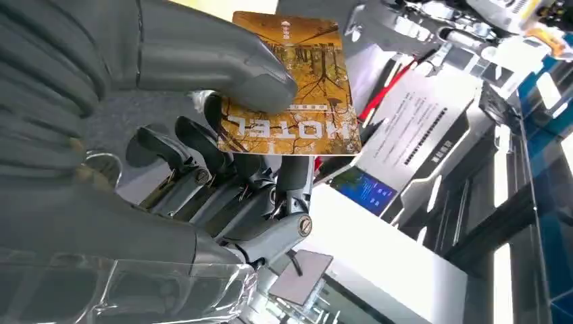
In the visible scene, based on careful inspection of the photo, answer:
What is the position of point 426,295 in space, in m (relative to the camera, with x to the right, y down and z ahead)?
(1.454, 1.383, 3.032)

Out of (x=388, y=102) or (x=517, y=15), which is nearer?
(x=517, y=15)

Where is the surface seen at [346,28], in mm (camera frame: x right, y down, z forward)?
(652, -1502, 3208)

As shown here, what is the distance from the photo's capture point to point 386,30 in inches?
121.07

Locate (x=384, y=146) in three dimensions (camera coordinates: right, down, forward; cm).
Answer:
(224.3, -42.0, 670.5)

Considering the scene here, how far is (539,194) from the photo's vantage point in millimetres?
2740

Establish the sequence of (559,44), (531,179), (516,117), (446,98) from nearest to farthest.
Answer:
(559,44) < (531,179) < (516,117) < (446,98)

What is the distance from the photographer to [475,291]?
297.1cm

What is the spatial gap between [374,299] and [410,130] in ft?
13.85

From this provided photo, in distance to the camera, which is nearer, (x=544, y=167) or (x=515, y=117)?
(x=544, y=167)

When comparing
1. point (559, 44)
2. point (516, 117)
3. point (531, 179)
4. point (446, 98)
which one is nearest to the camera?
point (559, 44)

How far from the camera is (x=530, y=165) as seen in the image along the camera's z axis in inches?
123.61

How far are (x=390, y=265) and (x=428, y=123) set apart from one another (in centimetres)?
394.7

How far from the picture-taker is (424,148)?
635.1cm

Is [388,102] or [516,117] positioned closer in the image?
[516,117]

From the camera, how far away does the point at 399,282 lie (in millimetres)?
3107

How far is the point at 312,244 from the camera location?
10.785 ft

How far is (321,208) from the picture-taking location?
3.65 m

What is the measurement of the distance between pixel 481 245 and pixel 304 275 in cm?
277.9

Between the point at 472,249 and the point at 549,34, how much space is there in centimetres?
265.3

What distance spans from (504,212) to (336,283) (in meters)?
1.99

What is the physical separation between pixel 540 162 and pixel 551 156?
9.7 cm

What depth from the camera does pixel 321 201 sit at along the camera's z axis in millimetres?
3735
